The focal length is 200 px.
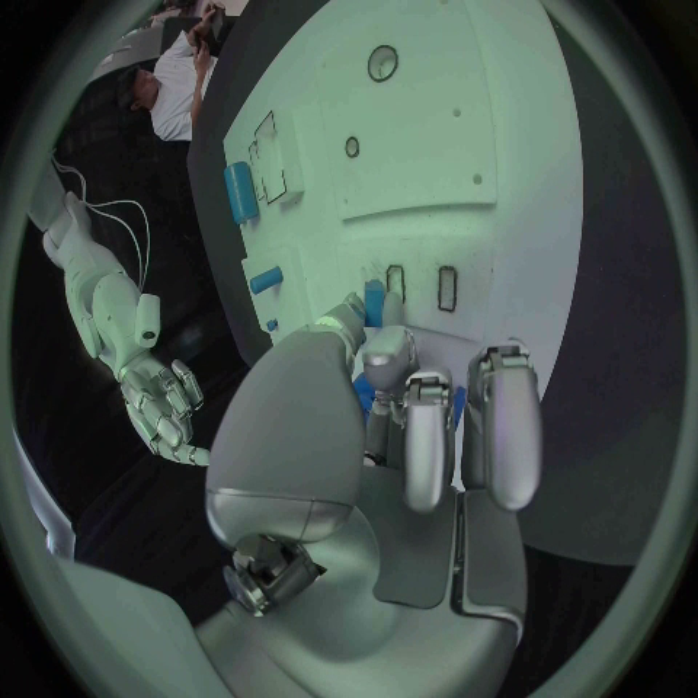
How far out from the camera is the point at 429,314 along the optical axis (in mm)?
133

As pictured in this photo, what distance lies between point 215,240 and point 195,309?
70.9 cm

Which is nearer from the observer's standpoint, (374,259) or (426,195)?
(426,195)

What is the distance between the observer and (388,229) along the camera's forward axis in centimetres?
12.9

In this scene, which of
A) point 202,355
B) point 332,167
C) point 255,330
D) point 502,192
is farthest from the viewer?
point 202,355

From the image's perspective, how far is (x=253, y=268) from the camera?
0.851 feet

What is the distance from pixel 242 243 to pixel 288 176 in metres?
0.188

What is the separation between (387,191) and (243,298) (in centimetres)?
35.7

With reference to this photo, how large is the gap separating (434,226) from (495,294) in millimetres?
52

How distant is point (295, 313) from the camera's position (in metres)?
0.234

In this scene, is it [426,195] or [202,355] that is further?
[202,355]

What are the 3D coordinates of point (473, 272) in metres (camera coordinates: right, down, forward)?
(0.072, -0.037, 0.103)

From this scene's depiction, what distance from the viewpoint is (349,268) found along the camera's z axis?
0.162 meters

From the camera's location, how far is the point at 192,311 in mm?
833

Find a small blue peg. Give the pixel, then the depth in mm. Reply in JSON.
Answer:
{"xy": [375, 304], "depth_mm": 138}

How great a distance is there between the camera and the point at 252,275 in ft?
0.887

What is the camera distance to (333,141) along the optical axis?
117 mm

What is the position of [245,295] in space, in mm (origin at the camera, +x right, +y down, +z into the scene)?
(-217, -86, 355)
